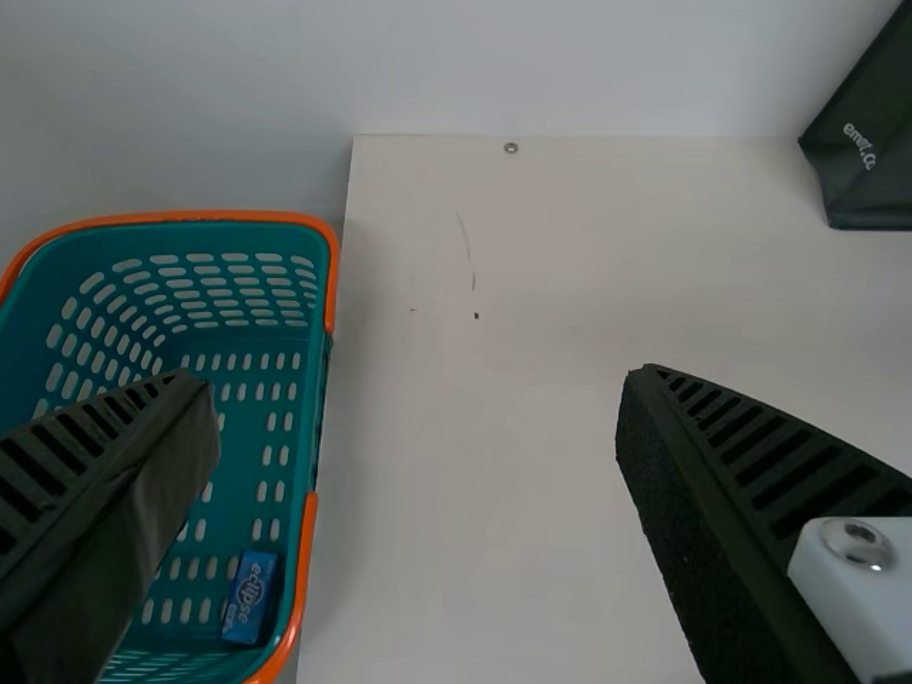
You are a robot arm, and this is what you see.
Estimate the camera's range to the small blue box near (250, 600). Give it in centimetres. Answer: 49.9 cm.
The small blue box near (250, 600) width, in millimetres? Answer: 37 mm.
